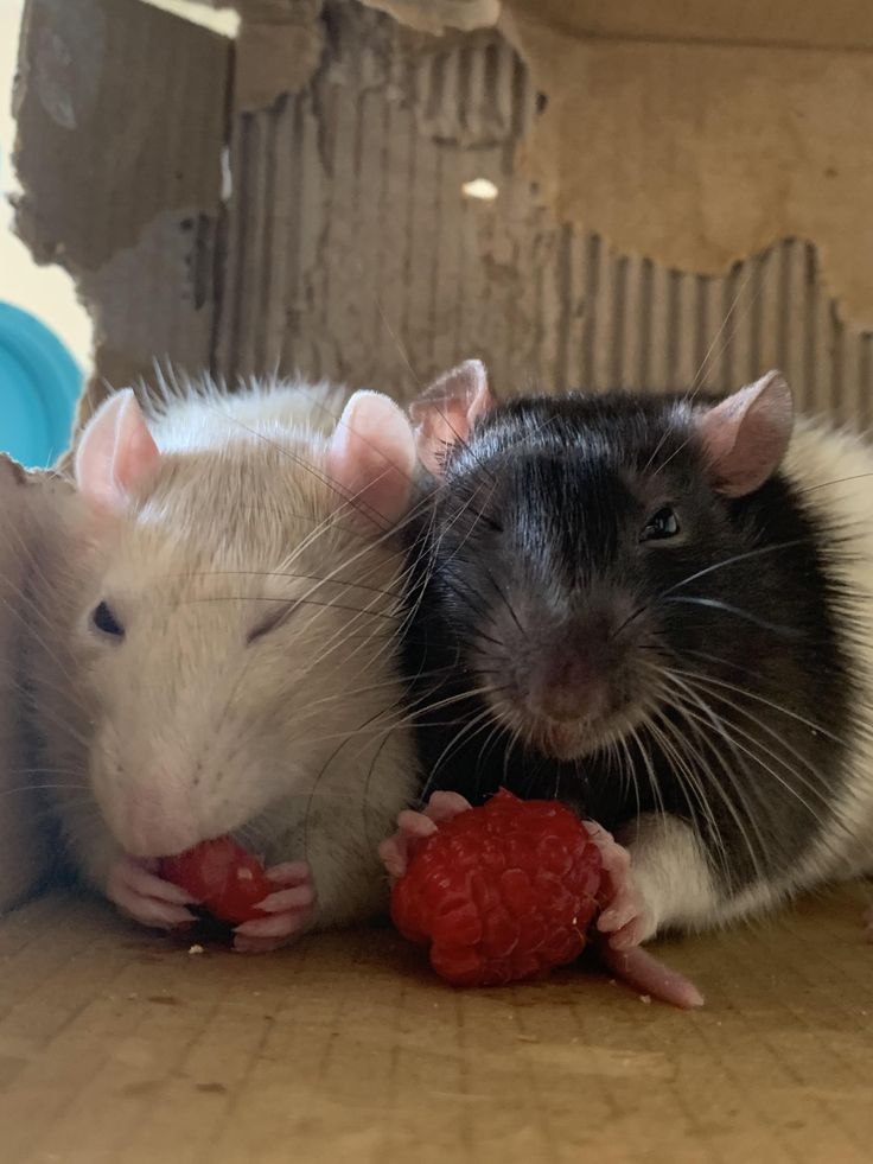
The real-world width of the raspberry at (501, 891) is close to 0.8 inches.
